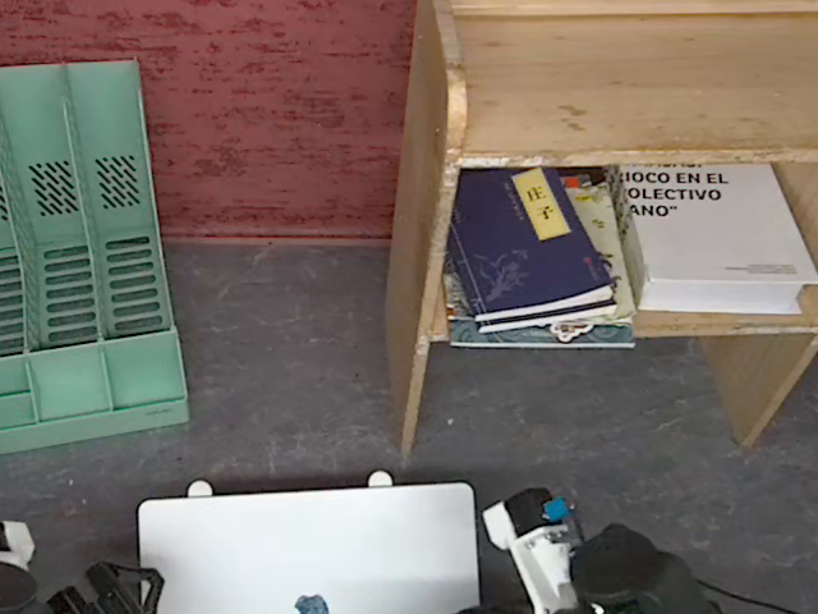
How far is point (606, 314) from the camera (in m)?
0.863
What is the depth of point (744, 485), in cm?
101.5
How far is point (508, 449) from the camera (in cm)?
103.8
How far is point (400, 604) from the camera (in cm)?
83.6
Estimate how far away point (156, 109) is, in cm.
109.8
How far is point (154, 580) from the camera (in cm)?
73.5
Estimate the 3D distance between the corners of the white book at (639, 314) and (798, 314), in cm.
15.3
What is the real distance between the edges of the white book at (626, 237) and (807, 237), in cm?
17.4
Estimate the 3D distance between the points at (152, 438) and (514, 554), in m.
0.493
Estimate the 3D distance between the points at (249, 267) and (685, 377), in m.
0.556
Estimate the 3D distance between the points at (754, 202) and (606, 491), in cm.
33.6
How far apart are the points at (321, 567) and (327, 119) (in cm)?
54.6
